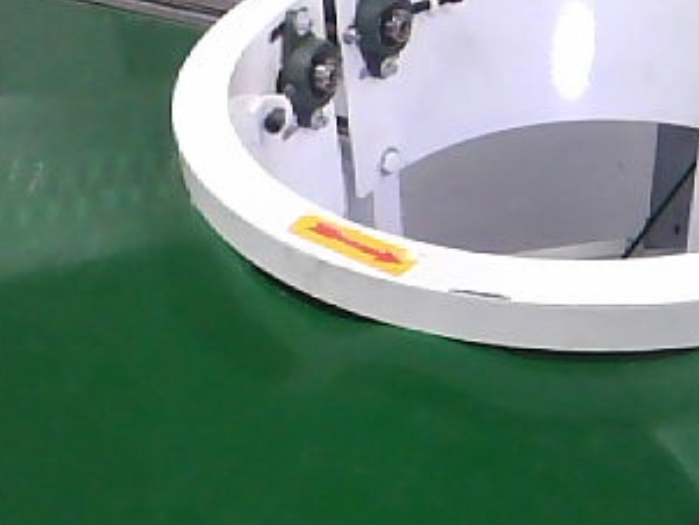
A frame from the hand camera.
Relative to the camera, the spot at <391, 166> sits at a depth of 113.1cm.
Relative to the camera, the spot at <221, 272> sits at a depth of 70.0cm.
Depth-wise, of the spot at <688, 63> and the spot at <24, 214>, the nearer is the spot at <24, 214>.
